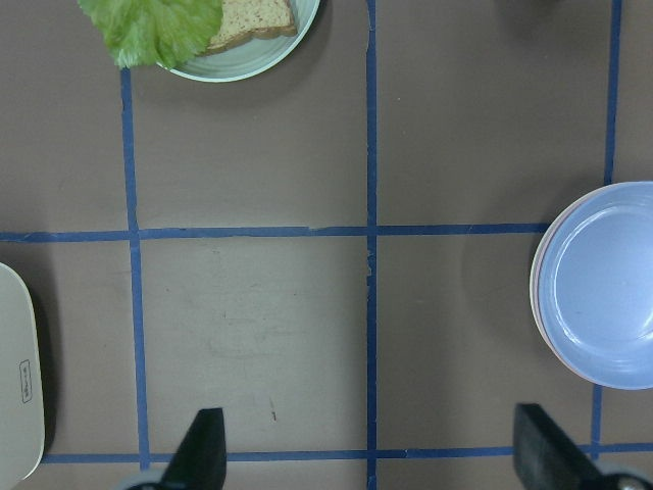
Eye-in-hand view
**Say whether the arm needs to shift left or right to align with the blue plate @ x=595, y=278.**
right

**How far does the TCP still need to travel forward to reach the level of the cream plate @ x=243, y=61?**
32.2 cm

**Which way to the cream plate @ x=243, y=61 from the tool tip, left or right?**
left

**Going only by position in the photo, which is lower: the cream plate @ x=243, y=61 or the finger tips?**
the finger tips

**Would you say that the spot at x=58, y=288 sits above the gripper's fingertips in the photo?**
yes

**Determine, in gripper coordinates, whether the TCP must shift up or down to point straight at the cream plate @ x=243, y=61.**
up

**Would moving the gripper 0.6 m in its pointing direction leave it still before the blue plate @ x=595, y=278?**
no

